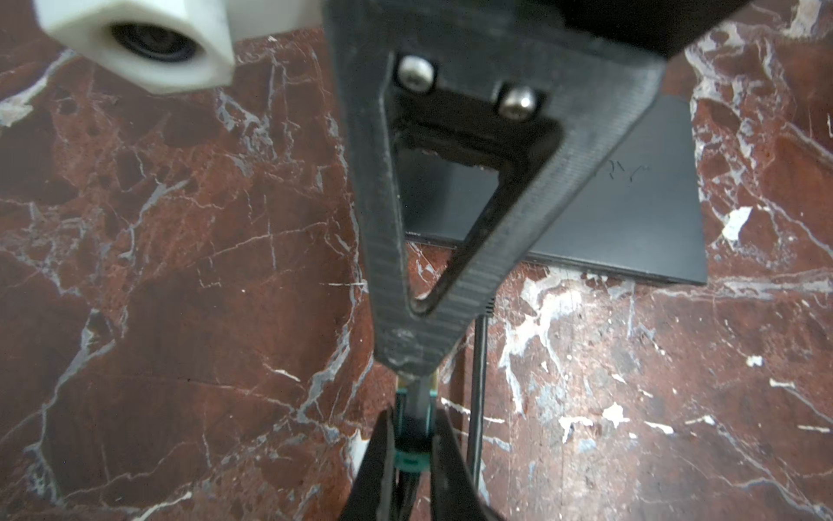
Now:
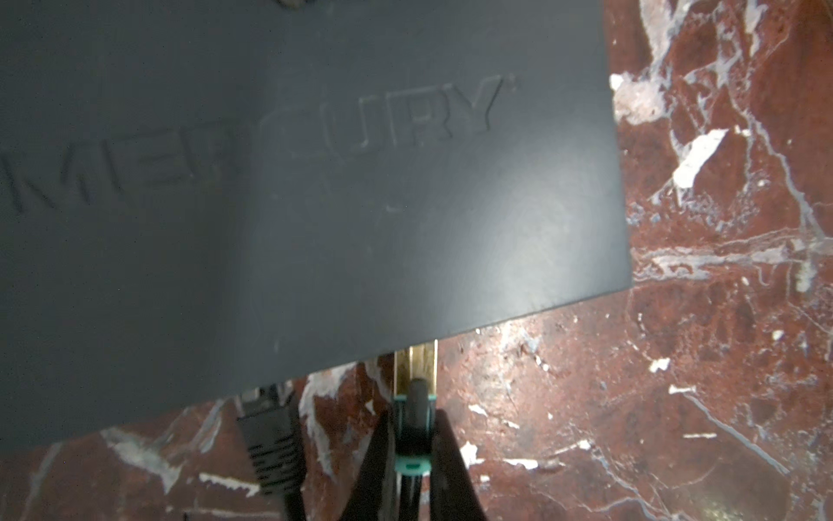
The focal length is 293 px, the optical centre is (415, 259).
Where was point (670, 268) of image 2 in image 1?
[740, 290]
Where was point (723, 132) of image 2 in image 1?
[749, 208]
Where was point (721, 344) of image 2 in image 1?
[803, 349]
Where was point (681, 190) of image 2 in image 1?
[731, 241]
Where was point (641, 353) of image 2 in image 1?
[735, 350]
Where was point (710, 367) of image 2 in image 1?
[801, 368]
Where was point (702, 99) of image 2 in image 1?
[728, 191]
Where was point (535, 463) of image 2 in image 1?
[671, 429]
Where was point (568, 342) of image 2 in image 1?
[676, 335]
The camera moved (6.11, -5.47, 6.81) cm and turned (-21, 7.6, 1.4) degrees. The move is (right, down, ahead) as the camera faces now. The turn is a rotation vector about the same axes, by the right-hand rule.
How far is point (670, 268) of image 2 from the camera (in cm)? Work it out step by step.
Match in image 1: (740, 290)
Lens distortion: small
With the camera's turn undone = (740, 290) rotated by (21, -7.6, -1.4) degrees = (672, 177)
Shift in y = 177 - 268 = -91 px
Pixels from centre = 177 - 259 = -82 px
Depth = (focal length × move down - pixels from centre × move ahead) / shift = (293 × (-5.47) - (-82) × 6.81) / (-91) = (-1602.71 - (-558.42)) / (-91) = -1044.29 / (-91) = 11.5 cm
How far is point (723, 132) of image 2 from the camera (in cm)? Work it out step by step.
Match in image 1: (749, 208)
Lens distortion: small
With the camera's turn undone = (749, 208) rotated by (21, -7.6, -1.4) degrees = (705, 92)
Shift in y = 92 - 132 = -40 px
Pixels from centre = 92 - 259 = -167 px
Depth = (focal length × move down - pixels from centre × move ahead) / shift = (293 × (-5.47) - (-167) × 6.81) / (-40) = (-1602.71 - (-1137.27)) / (-40) = -465.44 / (-40) = 11.6 cm
